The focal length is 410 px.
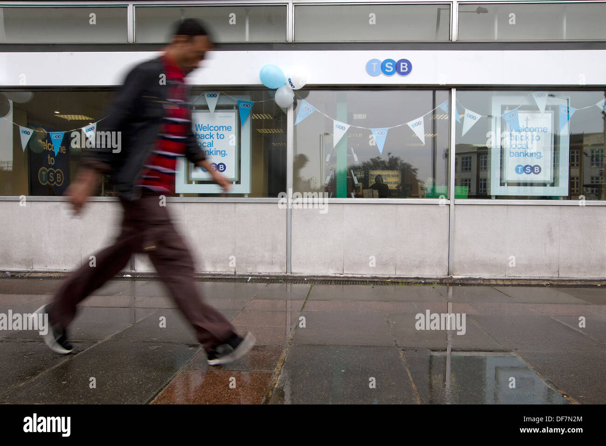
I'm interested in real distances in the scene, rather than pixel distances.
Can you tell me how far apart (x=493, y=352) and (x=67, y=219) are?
6.34 metres

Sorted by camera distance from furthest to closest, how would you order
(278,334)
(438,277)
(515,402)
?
(438,277) → (278,334) → (515,402)

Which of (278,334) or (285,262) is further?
(285,262)

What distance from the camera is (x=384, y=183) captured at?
21.0 ft

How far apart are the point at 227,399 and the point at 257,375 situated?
354 mm

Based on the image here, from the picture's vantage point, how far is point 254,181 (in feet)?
21.3

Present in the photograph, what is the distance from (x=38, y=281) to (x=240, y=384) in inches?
190

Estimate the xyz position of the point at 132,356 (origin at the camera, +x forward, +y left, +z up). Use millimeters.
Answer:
(2963, 1228, -963)

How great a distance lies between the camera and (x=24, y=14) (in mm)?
6543

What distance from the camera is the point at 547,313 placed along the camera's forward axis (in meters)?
4.36

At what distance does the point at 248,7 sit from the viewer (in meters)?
6.31

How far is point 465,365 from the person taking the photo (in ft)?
9.37

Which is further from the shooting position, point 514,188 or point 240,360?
point 514,188

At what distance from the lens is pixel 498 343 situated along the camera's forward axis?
3.35 m

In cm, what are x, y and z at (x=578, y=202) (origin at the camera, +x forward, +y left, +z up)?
(616, -413, 30)

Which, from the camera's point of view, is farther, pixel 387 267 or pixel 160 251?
pixel 387 267

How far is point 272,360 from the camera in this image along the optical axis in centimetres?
292

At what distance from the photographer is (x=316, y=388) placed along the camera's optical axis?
8.09ft

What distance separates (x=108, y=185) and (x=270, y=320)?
4.04 m

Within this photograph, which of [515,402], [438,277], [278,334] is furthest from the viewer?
[438,277]

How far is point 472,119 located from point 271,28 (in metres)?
3.38

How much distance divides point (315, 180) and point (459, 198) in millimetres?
2218
